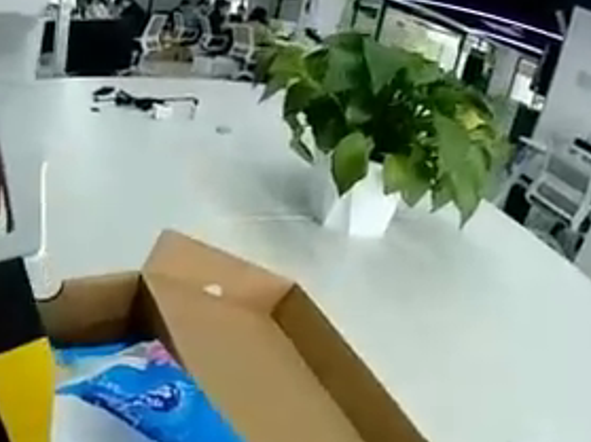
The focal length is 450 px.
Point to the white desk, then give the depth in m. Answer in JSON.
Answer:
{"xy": [577, 371], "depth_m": 0.499}

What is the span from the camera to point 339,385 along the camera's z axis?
348 millimetres

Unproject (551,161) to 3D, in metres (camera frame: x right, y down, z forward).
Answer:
(1.874, -0.504, 2.884)

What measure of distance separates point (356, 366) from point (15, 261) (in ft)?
0.979

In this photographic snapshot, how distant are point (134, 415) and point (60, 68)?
6.971ft

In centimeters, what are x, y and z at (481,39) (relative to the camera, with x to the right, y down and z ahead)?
(271.6, -274.4, 576.2)

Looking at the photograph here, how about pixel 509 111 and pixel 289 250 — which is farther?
pixel 509 111

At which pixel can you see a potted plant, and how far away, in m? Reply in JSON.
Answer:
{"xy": [380, 117], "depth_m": 0.555}

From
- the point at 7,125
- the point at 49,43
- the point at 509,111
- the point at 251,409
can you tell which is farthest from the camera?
the point at 509,111

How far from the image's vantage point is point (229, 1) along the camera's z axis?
603.6 cm

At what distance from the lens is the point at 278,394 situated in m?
0.304

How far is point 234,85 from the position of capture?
165.5 cm

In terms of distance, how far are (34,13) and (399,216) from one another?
76.3cm

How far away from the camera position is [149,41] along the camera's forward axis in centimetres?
506.5

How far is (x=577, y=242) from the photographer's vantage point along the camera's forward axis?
270.7 cm

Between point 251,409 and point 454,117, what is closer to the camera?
point 251,409

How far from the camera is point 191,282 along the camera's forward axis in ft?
1.179

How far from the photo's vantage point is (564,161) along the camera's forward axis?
9.085 ft

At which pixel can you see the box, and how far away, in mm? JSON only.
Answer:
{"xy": [310, 411], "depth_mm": 310}

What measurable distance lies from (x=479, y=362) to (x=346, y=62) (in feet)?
1.270
